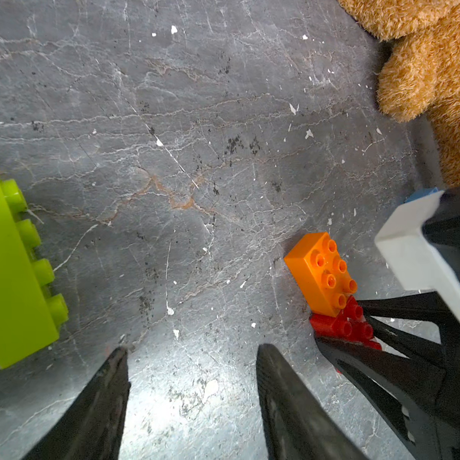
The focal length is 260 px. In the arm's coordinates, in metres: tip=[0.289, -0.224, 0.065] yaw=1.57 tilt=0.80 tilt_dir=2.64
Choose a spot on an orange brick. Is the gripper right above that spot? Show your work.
Orange brick: at (316, 265)
Spot straight below the gripper: (151, 336)
Offset right in the picture ~ 0.109 m
Offset up in the picture ~ 0.038 m
Picture right, in the arm's axes = (cos(yaw), sin(yaw)) = (cos(1.57), sin(1.57)) = (0.001, 1.000)
Picture up, in the arm's axes = (-sin(yaw), cos(yaw)) = (-1.000, 0.001)
Move = offset right * picture right + offset up * picture up = 0.109 * (0.001, 1.000) + 0.038 * (-1.000, 0.001) = (-0.038, 0.109) m
Target = tip + move = (0.289, -0.224) + (-0.038, 0.109) = (0.251, -0.115) m
Distance to move = sqrt((-0.038)**2 + 0.109**2) = 0.115 m
Lined up (within 0.02 m)? 0.115 >= 0.02, so no
